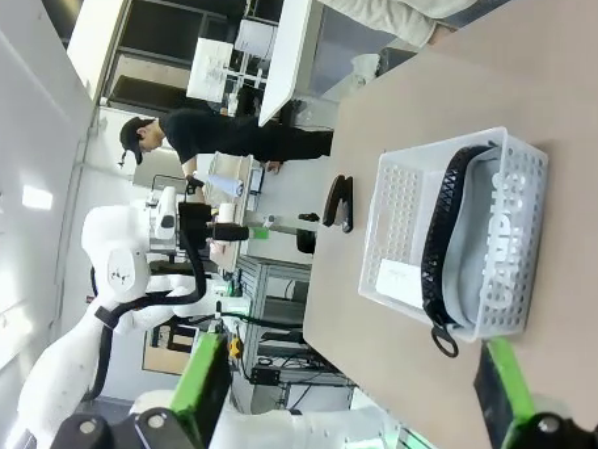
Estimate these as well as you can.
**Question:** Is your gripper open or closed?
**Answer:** My gripper is open, with its two fingers spread wide apart.

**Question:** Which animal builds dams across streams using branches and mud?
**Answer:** Beavers build dams across streams using branches and mud.

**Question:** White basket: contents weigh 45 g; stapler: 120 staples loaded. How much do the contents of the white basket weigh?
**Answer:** They weigh 45 g.

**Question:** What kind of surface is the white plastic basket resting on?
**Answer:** The basket is resting on a plain light brown tabletop.

**Question:** I'd like to know the distance between the basket at (x=457, y=238) and point (x=464, y=222).
**Answer:** 0.020 metres

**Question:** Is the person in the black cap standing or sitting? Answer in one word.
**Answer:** Standing

